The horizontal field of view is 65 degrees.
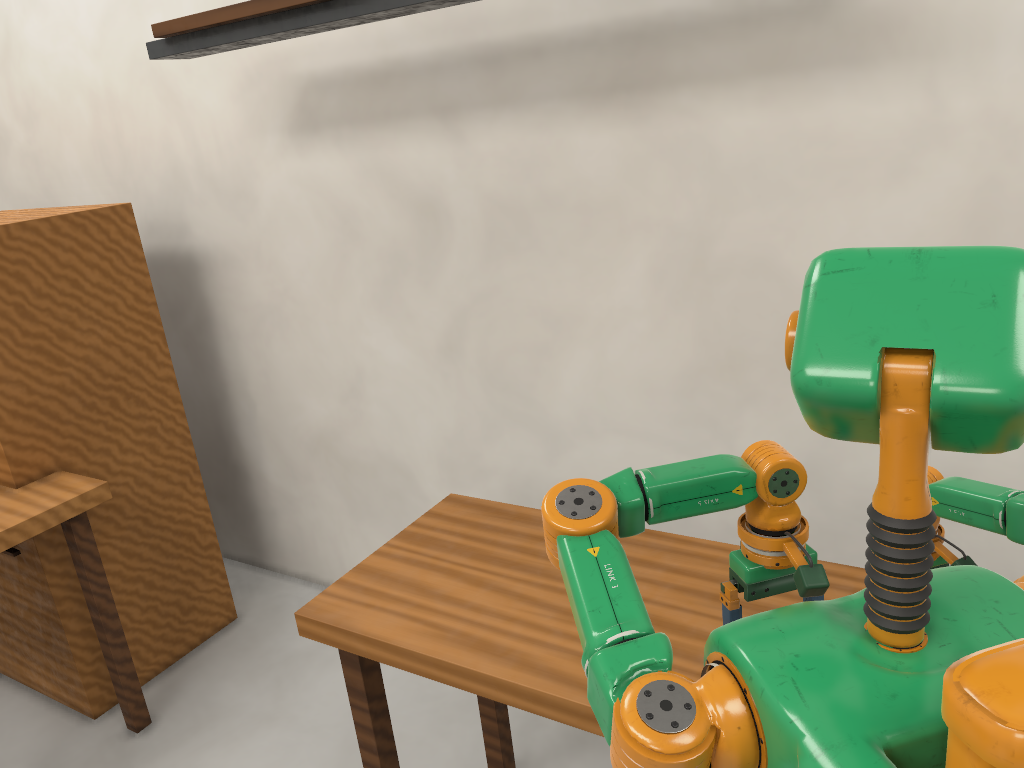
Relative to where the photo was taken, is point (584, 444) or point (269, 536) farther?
point (269, 536)

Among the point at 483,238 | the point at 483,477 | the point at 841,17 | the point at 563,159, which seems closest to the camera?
the point at 841,17

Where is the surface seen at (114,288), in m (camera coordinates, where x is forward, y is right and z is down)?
(2.375, -1.165, -0.280)

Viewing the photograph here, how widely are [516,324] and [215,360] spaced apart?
1.292 m

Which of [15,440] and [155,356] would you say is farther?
[155,356]

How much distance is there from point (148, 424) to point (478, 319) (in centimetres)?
110.9

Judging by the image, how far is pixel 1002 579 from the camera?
0.643m

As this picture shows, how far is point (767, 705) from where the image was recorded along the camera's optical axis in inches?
22.15

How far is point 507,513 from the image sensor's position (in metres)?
1.745

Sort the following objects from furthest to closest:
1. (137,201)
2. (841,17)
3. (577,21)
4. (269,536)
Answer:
(269,536) > (137,201) > (577,21) > (841,17)

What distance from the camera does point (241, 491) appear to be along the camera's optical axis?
307.5 centimetres

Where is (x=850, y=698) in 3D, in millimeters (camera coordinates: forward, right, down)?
(545, 228, 212)

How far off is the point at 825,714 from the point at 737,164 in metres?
1.409

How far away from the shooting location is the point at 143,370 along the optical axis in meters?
2.476

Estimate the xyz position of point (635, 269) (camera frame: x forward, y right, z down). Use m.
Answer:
(1.937, 0.295, -0.274)

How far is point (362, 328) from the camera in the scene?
2466 mm

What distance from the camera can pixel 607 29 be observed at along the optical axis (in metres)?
1.782

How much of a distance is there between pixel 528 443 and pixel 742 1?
1215mm

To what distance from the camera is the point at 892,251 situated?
555 mm

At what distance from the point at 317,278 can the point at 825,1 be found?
1578 millimetres

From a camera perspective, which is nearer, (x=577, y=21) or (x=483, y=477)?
(x=577, y=21)

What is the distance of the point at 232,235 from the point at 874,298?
2415 millimetres

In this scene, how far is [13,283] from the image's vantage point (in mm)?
2135
